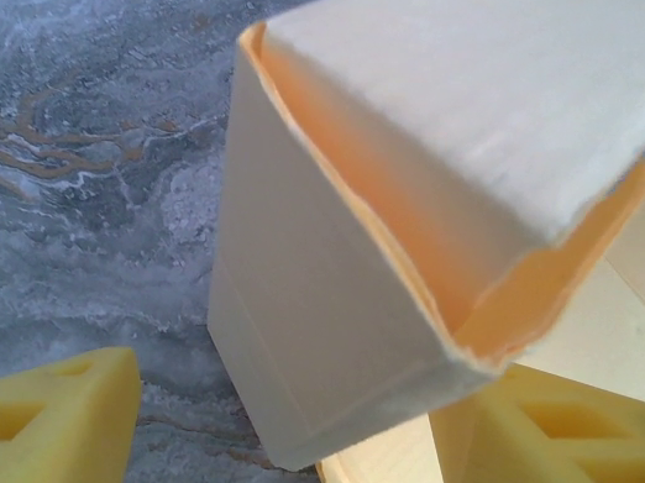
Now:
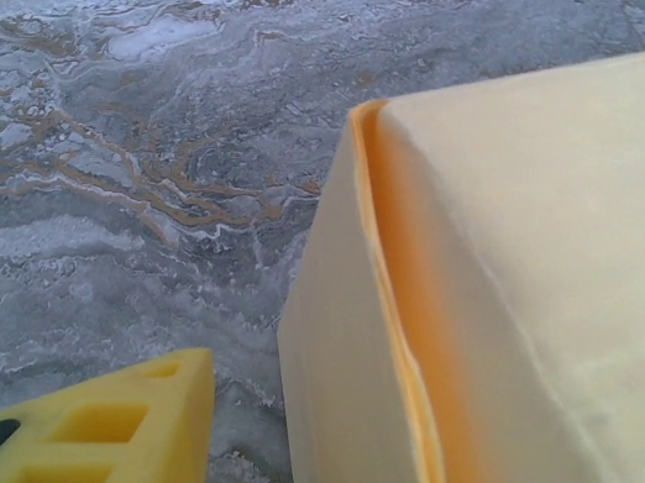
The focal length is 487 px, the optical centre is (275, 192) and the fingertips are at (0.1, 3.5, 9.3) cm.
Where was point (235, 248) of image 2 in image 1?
[102, 193]
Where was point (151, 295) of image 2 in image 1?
[19, 253]
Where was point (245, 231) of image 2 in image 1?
[109, 175]
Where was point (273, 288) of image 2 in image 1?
[148, 224]
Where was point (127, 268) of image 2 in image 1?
out of view
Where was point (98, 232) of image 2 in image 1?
out of view
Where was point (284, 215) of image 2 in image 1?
[146, 155]
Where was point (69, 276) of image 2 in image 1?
out of view
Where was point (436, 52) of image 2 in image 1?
out of view
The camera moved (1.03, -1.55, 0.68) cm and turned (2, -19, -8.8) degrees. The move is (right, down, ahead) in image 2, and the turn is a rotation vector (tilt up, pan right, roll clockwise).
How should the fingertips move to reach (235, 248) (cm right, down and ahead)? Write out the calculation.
In image 1: (102, 193)
Lens distortion: small
With the camera's turn undone = (102, 193) rotated by (-2, 19, 8.8) degrees = (270, 197)
Disparity in y = 197 - 248 = -51 px
Pixels from centre = 197 - 192 = 5 px
Depth = (focal length * move down - pixels from centre * move ahead) / disparity = (487 * (-1.55) - 5 * 0.68) / (-51) = (-754.85 - 3.4) / (-51) = -758.25 / (-51) = 14.9 cm
Right of the camera = (x - centre x) * depth / focal length = (235 - 275) * 14.9 / 487 = -1.2 cm
Down from the camera = (y - centre y) * depth / focal length = (248 - 192) * 14.9 / 487 = 1.7 cm
From the fingertips = (right, down, depth) - fingertips = (-1.2, 1.7, 14.9) - (0.1, 3.5, 9.3) = (-1.3, -1.8, 5.6) cm
Would closing now pinch that exact spot? no
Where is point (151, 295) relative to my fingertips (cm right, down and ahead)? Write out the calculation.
In image 1: (19, 253)
Lens distortion: small
With the camera's turn undone = (19, 253) rotated by (-2, 19, 8.8) degrees = (193, 239)
Disparity in y = 239 - 295 = -56 px
Pixels from centre = 239 - 192 = 47 px
Depth = (focal length * move down - pixels from centre * move ahead) / disparity = (487 * (-1.55) - 47 * 0.68) / (-56) = (-754.85 - 31.96) / (-56) = -786.81 / (-56) = 14.1 cm
Right of the camera = (x - centre x) * depth / focal length = (151 - 275) * 14.1 / 487 = -3.6 cm
Down from the camera = (y - centre y) * depth / focal length = (295 - 192) * 14.1 / 487 = 3.0 cm
From the fingertips = (right, down, depth) - fingertips = (-3.6, 3.0, 14.1) - (0.1, 3.5, 9.3) = (-3.7, -0.5, 4.8) cm
Would closing now pinch that exact spot? no
